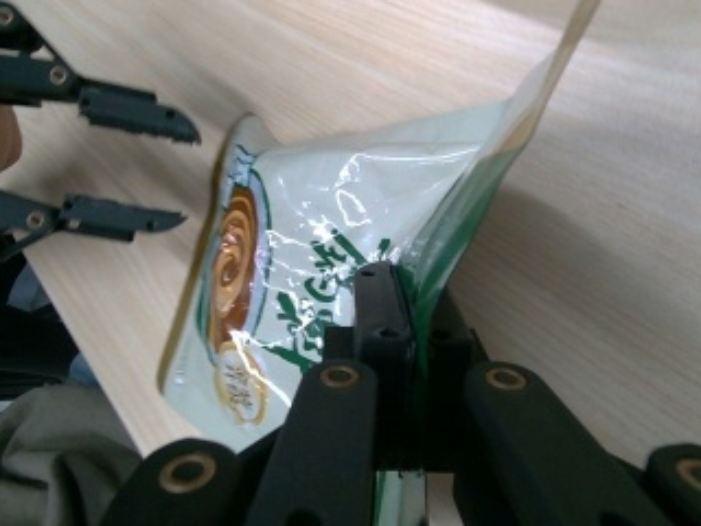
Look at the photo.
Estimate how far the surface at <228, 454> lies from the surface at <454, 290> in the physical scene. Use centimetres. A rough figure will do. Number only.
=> 10
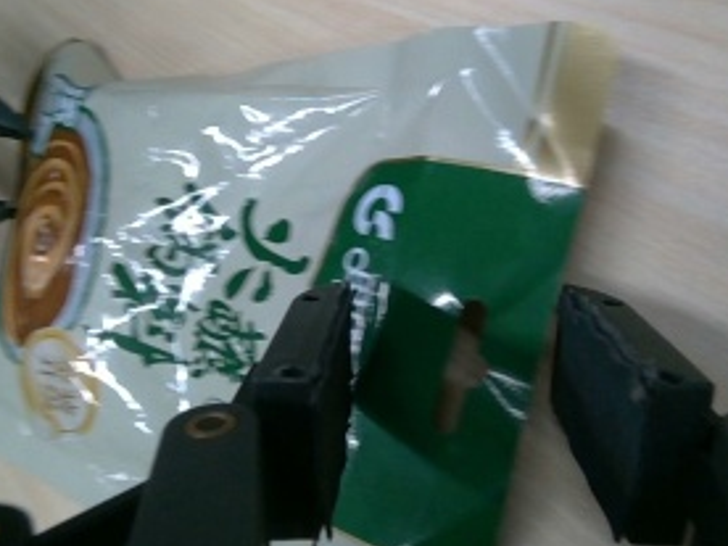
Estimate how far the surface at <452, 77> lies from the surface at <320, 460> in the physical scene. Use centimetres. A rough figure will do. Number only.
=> 8
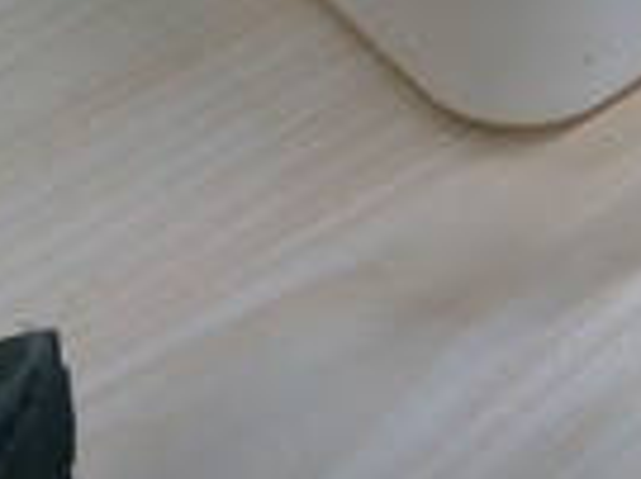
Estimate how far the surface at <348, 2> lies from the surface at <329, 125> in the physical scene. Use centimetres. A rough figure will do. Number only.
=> 2
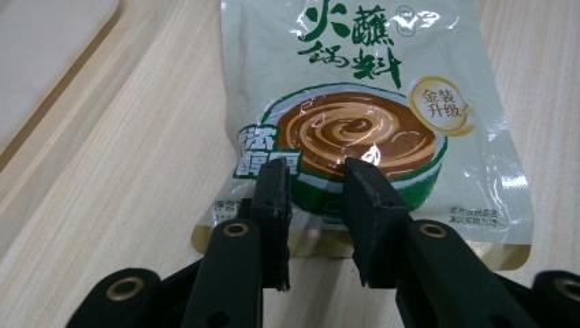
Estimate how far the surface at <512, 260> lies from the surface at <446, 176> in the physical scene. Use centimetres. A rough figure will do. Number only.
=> 4
